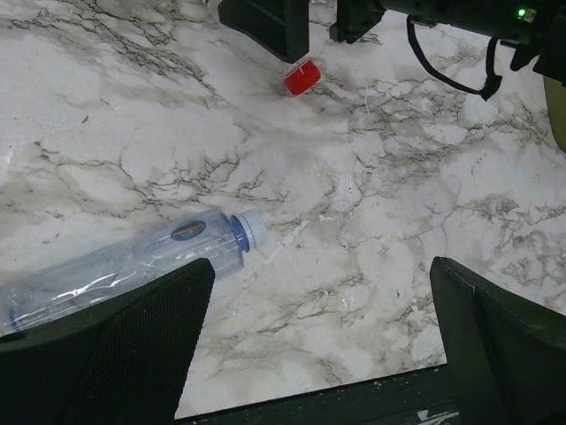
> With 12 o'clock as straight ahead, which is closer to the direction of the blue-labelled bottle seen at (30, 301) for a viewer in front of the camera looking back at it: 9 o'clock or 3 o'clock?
3 o'clock
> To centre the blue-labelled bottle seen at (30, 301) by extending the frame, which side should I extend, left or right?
left
